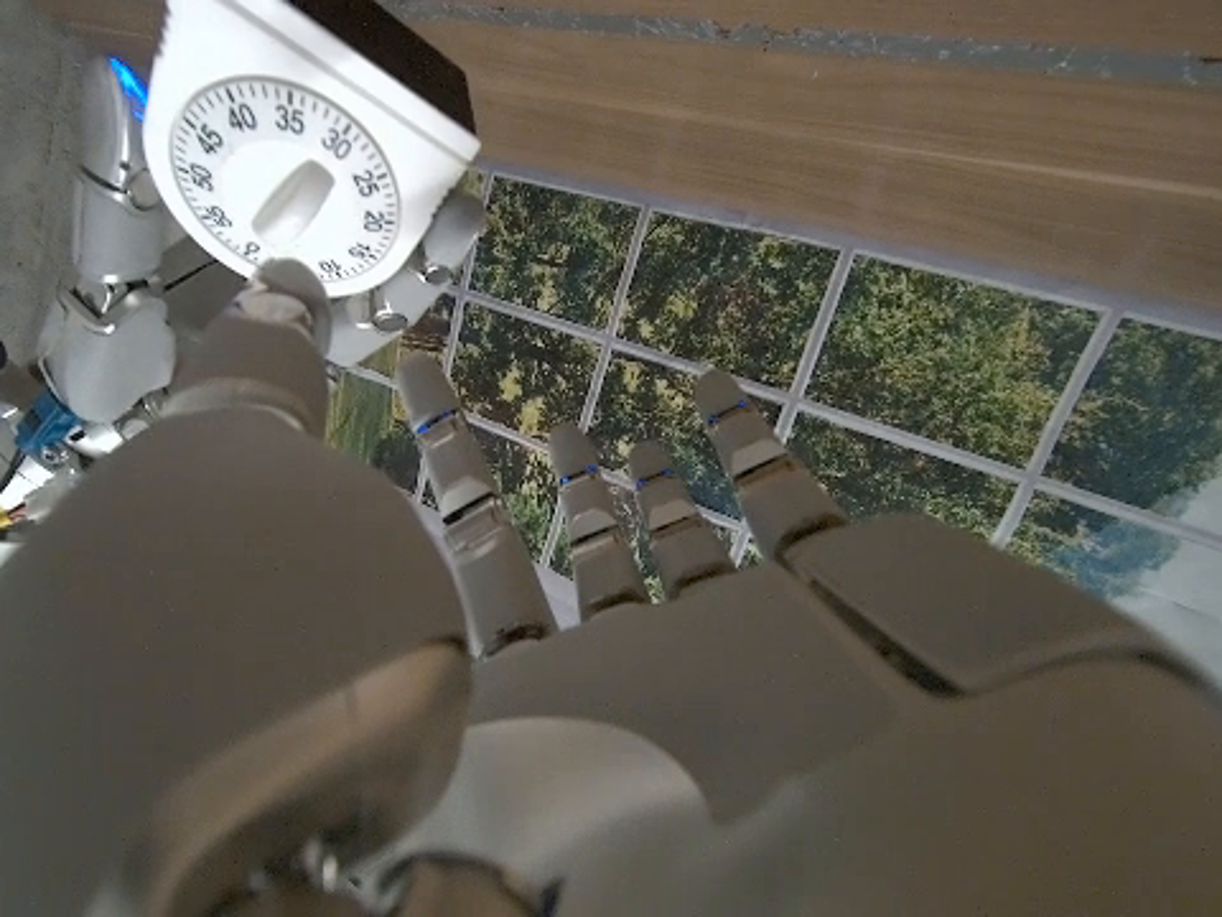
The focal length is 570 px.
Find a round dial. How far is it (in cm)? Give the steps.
Position in the image: (286, 179)
Edge pixels: (221, 244), (347, 118)
Span in pixels = √((347 − 221)² + (244 − 118)²) = 178 px
True span ≈ 5.6 cm
Depth = focal length × true span / span in pixels = 570 × 5.6 / 178 = 17.9 cm
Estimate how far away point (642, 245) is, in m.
0.600
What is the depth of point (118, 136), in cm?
15.8
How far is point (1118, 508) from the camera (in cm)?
46.9
